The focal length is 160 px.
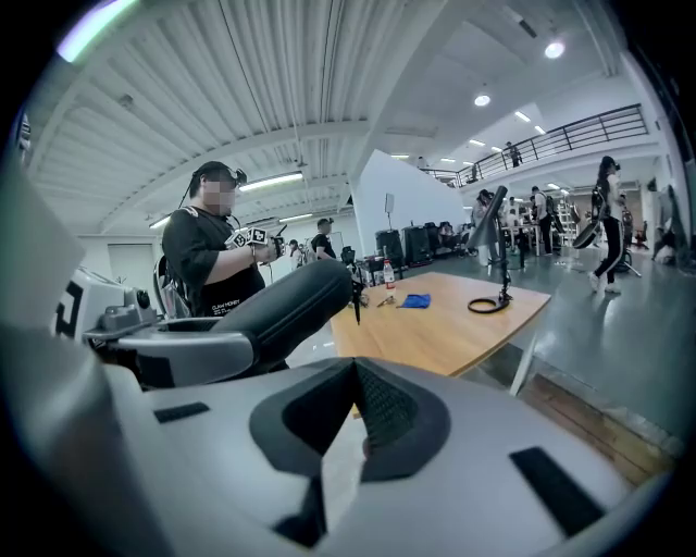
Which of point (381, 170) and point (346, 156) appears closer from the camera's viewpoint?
point (346, 156)

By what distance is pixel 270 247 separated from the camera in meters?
0.668

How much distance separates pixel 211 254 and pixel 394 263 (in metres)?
2.304

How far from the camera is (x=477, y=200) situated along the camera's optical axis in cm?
275.0

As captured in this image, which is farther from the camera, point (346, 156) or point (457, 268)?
point (457, 268)

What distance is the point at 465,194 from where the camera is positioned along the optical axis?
16.524ft

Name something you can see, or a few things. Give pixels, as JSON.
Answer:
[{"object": "shoe", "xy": [611, 288]}]

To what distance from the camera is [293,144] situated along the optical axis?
2163 millimetres

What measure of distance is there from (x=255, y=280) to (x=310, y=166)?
3282 mm

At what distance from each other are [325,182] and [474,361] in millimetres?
4302

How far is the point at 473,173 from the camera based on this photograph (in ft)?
15.228

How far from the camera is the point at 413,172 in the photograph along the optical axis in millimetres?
4297

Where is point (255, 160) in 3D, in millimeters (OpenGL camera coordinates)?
(-1706, 2057, -2292)

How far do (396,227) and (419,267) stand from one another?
1.200m

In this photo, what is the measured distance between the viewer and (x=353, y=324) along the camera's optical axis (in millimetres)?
768

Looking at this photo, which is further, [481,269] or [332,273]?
[481,269]

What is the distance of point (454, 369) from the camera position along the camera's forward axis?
0.374 meters

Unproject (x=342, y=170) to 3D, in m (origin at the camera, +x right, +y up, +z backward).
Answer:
(-0.227, 2.491, -3.437)
